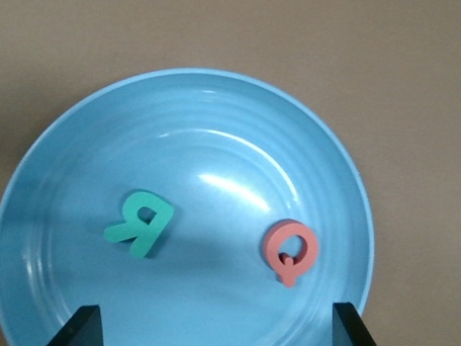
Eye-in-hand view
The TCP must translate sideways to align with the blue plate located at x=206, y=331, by 1.0cm left.
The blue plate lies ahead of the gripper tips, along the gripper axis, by 5.6cm.
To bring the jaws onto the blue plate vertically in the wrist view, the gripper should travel 4.2cm down.
